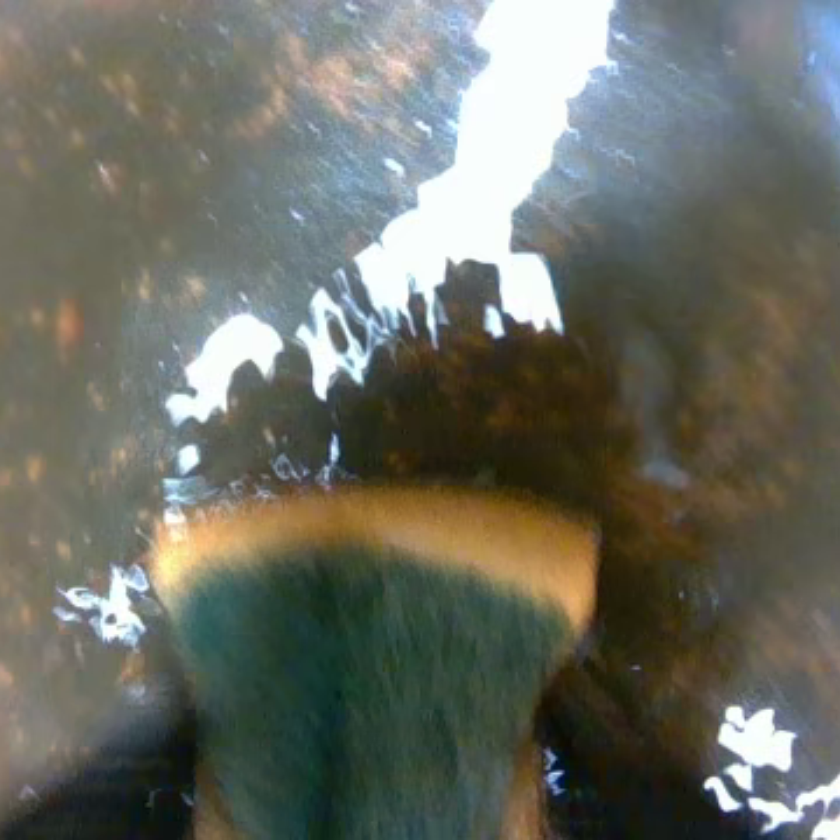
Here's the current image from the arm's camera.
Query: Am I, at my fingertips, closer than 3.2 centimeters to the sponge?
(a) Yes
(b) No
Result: a
